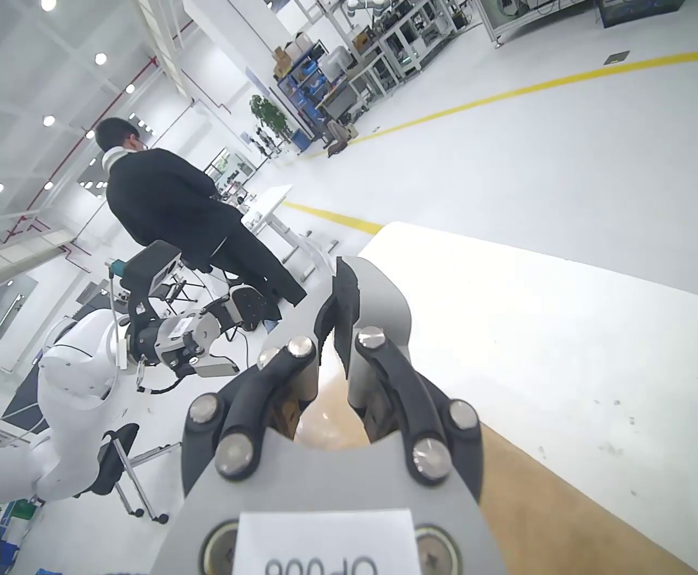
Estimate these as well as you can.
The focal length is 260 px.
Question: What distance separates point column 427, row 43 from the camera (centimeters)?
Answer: approx. 369.2 cm

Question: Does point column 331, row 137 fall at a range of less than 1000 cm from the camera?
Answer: yes

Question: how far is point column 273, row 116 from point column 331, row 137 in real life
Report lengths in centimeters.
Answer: approx. 221.2 cm

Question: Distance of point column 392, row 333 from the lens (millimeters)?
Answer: approx. 91 mm

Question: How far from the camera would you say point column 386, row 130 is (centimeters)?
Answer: approx. 317.3 cm

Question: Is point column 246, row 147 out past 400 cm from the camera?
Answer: yes

